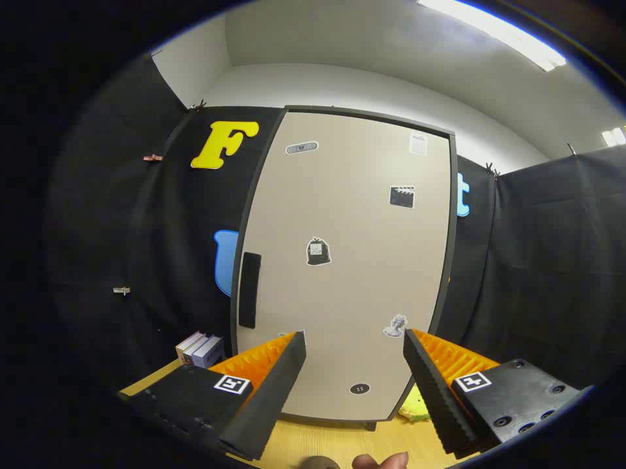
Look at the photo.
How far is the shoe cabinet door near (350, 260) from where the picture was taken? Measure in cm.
34.4 cm.
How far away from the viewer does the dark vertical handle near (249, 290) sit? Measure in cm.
35.5 cm.
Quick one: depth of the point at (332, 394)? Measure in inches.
12.7 in.
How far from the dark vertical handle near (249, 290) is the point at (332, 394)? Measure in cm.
30.3 cm.
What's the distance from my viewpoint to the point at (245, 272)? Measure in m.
0.359 m.
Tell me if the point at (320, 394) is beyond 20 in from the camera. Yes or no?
No.
